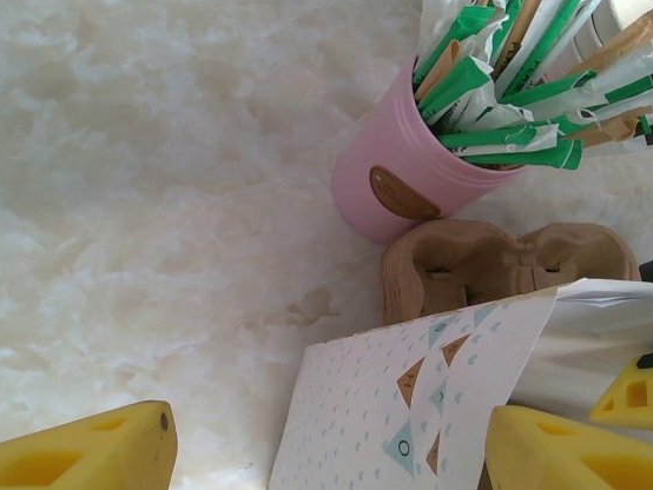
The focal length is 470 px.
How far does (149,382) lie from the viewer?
1.084 ft

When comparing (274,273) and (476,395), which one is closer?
(476,395)

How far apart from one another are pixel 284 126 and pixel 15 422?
30.3 cm

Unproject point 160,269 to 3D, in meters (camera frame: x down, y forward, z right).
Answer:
(0.019, 0.355, -0.127)

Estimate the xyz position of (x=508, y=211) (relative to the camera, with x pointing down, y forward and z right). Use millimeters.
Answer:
(-33, 462, 182)

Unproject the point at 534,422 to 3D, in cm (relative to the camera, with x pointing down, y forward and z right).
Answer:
(3.1, 8.0, 3.7)

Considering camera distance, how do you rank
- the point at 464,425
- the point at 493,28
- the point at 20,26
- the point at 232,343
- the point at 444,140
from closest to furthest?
the point at 464,425 → the point at 493,28 → the point at 444,140 → the point at 232,343 → the point at 20,26

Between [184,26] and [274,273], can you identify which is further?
[184,26]

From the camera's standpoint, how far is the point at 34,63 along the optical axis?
14.66 inches

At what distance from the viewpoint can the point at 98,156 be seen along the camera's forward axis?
0.37 metres

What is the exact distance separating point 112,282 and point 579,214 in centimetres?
45.3

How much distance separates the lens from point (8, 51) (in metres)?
0.37

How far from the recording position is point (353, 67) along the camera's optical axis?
18.01 inches

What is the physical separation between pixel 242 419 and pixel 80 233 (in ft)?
0.60

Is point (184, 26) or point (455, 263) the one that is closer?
point (455, 263)

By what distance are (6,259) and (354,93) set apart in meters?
0.32

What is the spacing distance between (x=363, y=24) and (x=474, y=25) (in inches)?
11.99

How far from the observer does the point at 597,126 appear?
0.719ft

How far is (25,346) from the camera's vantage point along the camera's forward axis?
31.5cm

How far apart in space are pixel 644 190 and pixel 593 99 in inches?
15.16

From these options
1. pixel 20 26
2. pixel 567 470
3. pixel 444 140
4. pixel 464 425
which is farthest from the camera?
pixel 20 26

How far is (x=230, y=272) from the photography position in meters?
0.37

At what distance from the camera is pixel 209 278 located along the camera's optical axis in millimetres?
363
